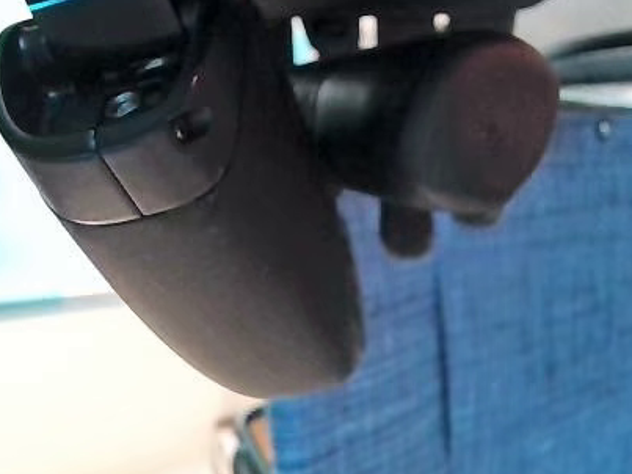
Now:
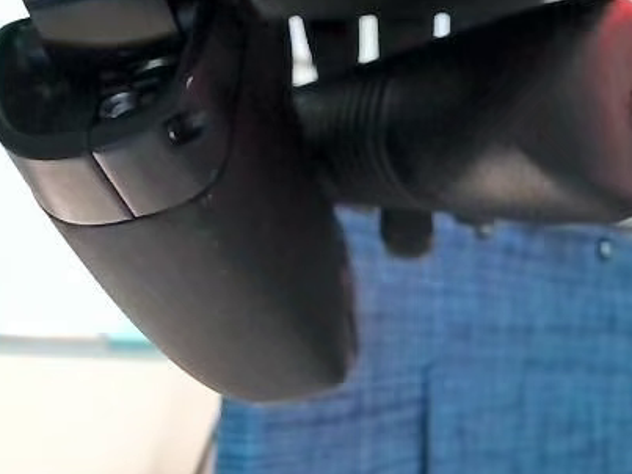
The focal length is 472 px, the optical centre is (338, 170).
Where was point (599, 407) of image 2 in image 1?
[603, 270]
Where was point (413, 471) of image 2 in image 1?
[432, 347]
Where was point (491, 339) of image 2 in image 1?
[492, 230]
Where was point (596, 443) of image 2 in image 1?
[600, 301]
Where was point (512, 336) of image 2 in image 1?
[511, 224]
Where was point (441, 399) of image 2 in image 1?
[451, 287]
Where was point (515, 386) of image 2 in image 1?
[519, 266]
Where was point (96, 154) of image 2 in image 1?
on the gripper
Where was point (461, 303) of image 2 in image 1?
hidden
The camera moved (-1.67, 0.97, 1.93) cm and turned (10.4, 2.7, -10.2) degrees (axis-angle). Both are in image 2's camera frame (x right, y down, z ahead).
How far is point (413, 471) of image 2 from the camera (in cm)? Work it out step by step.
In image 1: (432, 347)
Lens distortion: small
Corrected for the turn = (432, 347) rotated by (-10.4, -2.7, 10.2) degrees = (373, 465)
Parallax in x = 373 − 413 = -40 px
Pixels from centre = 373 − 338 = 35 px
Depth = (focal length × move right − pixels from centre × move ahead) ÷ parallax = (472 × (-1.67) − 35 × 1.93) ÷ (-40) = (-788.24 − 67.55) ÷ (-40) = -855.79 ÷ (-40) = 21.4 cm
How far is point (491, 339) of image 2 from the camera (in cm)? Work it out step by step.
In image 1: (492, 230)
Lens distortion: small
Corrected for the turn = (492, 230) rotated by (-10.4, -2.7, 10.2) degrees = (453, 344)
Parallax in x = 453 − 491 = -38 px
Pixels from centre = 453 − 338 = 115 px
Depth = (focal length × move right − pixels from centre × move ahead) ÷ parallax = (472 × (-1.67) − 115 × 1.93) ÷ (-38) = (-788.24 − 221.95) ÷ (-38) = -1010.19 ÷ (-38) = 26.6 cm
